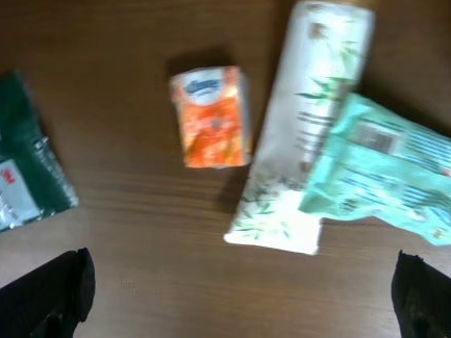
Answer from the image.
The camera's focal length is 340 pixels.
end effector lateral offset to the green packet at [396, 173]: right: 9.8 cm
lateral gap from the fingertips to the orange packet at [208, 88]: left: 2.0 cm
forward reach from the gripper tips to the orange packet at [208, 88]: 17.3 cm
forward distance from the fingertips along the gripper's pointing direction to the green packet at [396, 173]: 11.0 cm
